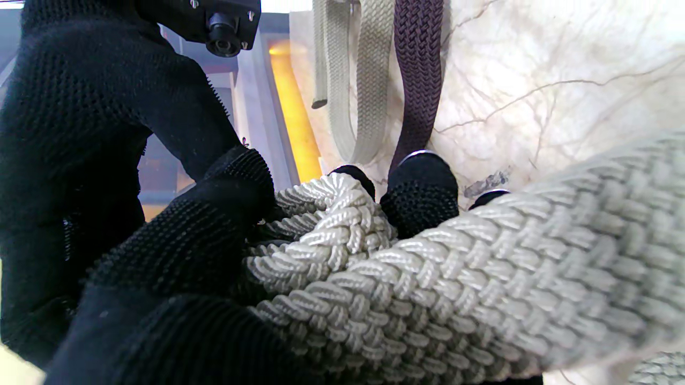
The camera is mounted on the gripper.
Q: What's the camera depth reading for the surface at [544, 123] (cm)? Answer in a sentence.
A: As far as I can tell, the surface at [544, 123] is 15 cm from the camera.
Q: Okay, the surface at [572, 346] versus the surface at [207, 111]: which one's closer to the camera? Answer in a sentence.
A: In the depth comparison of the surface at [572, 346] and the surface at [207, 111], the closer one is the surface at [572, 346].
Q: What's the distance to the surface at [279, 261] from the camera position (cm)? Answer in a sentence.
A: The range from the camera to the surface at [279, 261] is 7 cm.
Q: Camera-to-surface at [370, 300] range (cm)? Answer in a sentence.
A: The z-distance from the camera to the surface at [370, 300] is 6 cm.
Q: In terms of distance to the camera, which is greater: the partly rolled beige braided belt located at [342, 229] or the surface at [264, 120]? Answer in a sentence.
A: In this photo, of the partly rolled beige braided belt located at [342, 229] and the surface at [264, 120], the more distant one is the surface at [264, 120].
Q: Is the surface at [60, 63] less than 20 cm from the camera? (yes/no)
A: yes
Q: The surface at [264, 120] from the partly rolled beige braided belt located at [342, 229], distance (cm)? Answer in a sentence.
A: In the real scene, the surface at [264, 120] and the partly rolled beige braided belt located at [342, 229] are separated by 66 cm, point to point.
